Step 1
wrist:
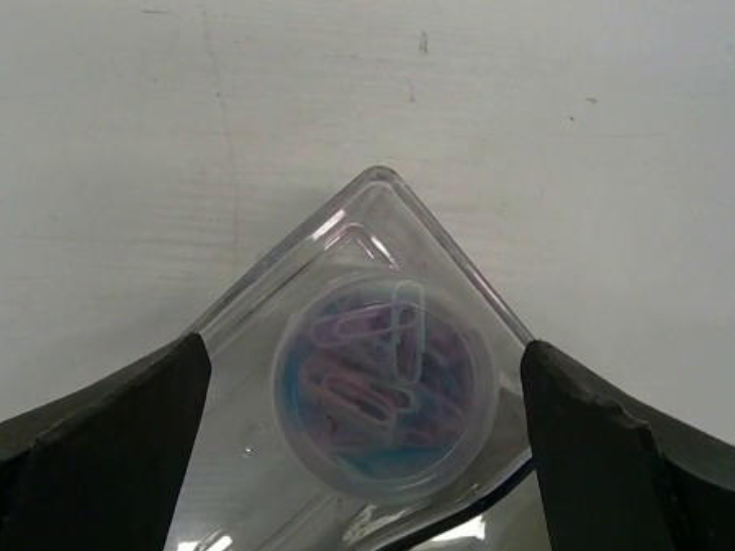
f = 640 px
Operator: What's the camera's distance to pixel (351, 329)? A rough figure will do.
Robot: It's 16 cm away.
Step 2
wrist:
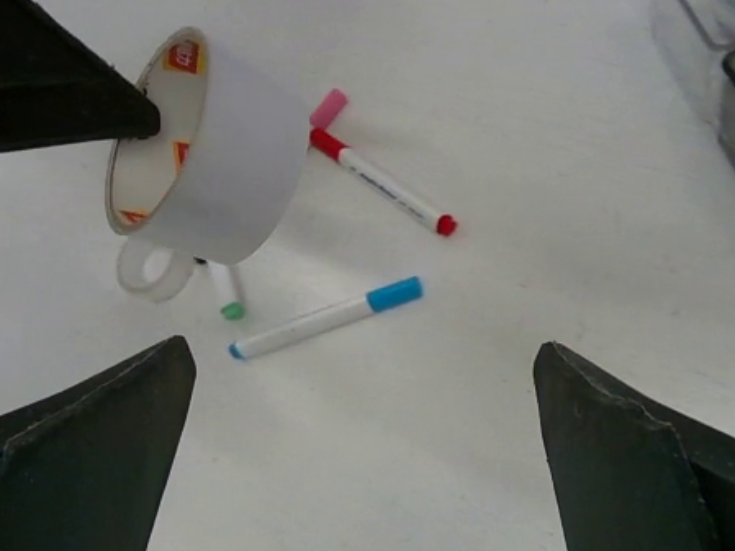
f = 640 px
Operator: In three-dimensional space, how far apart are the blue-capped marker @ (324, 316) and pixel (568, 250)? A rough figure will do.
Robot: Close to 14 cm.
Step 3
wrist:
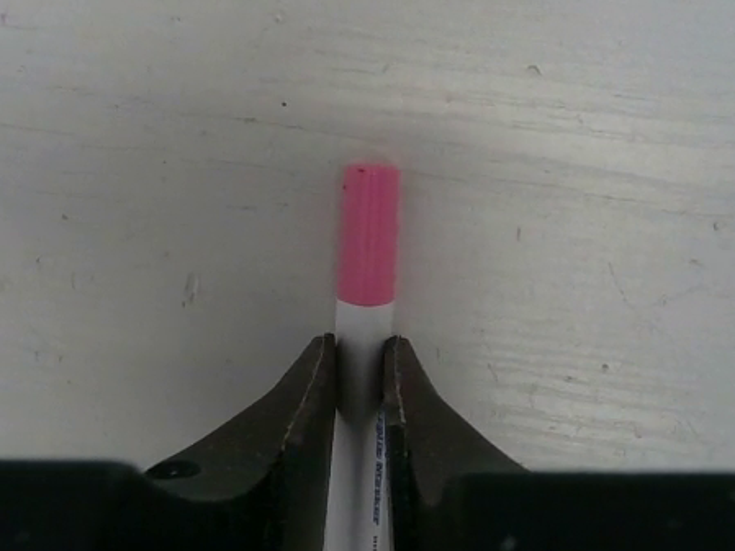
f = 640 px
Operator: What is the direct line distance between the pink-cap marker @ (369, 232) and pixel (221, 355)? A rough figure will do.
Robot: Just about 5 cm.
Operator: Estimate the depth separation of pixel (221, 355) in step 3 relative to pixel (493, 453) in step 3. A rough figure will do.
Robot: My estimate is 7 cm.
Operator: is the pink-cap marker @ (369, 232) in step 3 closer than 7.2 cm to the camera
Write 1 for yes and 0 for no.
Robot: 0
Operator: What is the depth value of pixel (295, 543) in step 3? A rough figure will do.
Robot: Around 8 cm.
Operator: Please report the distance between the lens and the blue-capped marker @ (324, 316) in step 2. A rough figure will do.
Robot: Approximately 38 cm.
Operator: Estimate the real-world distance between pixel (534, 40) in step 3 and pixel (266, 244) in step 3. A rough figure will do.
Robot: roughly 7 cm
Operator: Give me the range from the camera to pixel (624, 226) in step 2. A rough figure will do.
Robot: I'd estimate 33 cm.
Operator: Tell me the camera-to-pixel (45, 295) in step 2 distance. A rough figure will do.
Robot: 48 cm.
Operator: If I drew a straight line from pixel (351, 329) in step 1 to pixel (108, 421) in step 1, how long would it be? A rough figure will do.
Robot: Roughly 7 cm.
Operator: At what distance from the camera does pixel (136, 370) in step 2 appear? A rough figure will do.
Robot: Depth: 12 cm.
